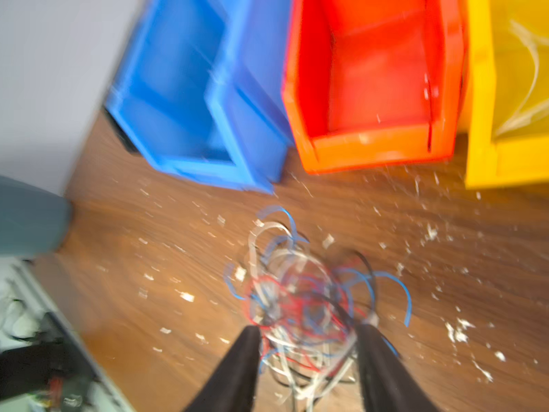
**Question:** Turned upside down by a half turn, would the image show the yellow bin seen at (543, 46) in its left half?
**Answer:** yes

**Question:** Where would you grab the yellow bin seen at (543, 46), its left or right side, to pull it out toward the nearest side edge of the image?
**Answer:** right

